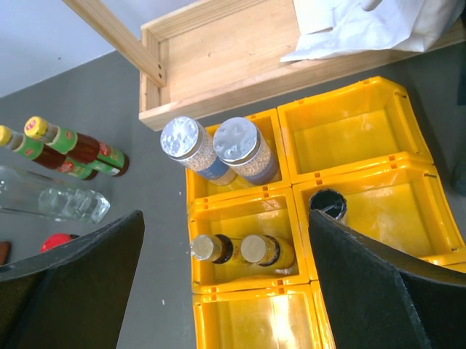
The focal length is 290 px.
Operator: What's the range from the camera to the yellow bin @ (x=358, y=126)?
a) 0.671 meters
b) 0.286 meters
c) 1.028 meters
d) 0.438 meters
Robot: d
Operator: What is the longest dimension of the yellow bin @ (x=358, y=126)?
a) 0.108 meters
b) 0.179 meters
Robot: b
